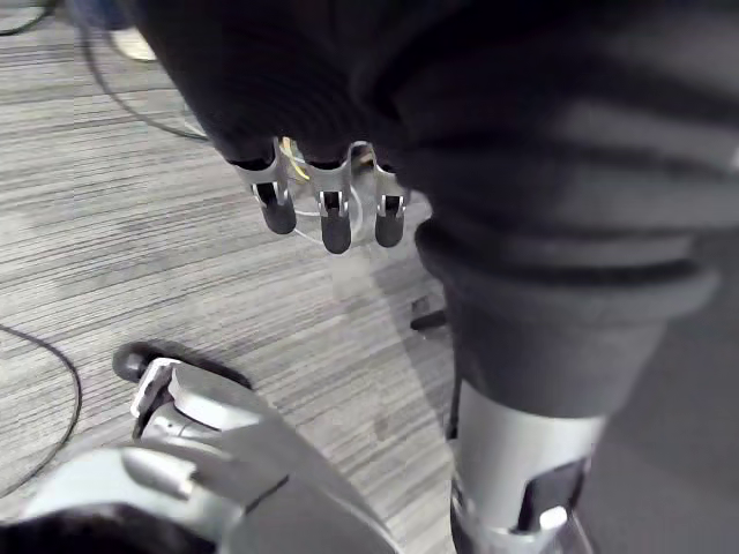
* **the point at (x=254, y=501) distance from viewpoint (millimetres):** 194
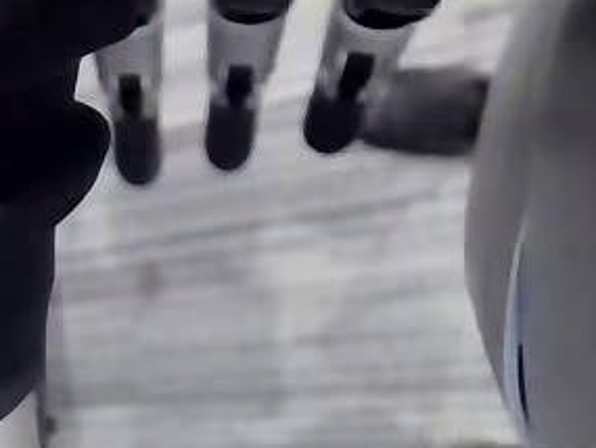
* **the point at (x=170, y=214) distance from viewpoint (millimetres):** 600
